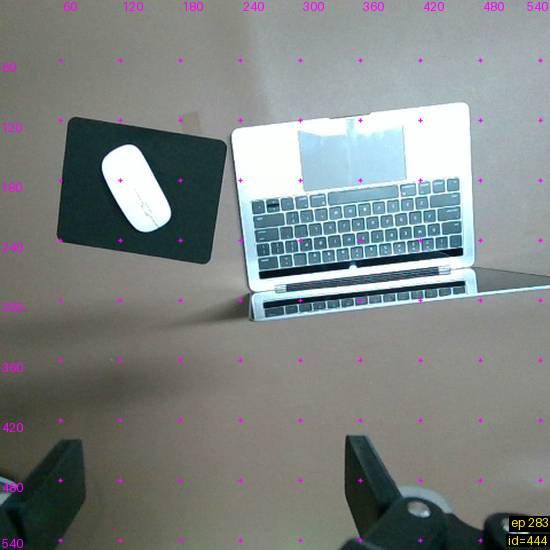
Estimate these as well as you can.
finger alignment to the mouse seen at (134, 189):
0.128 meters to the left, 0.140 meters up
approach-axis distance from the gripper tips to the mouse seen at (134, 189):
0.406 meters
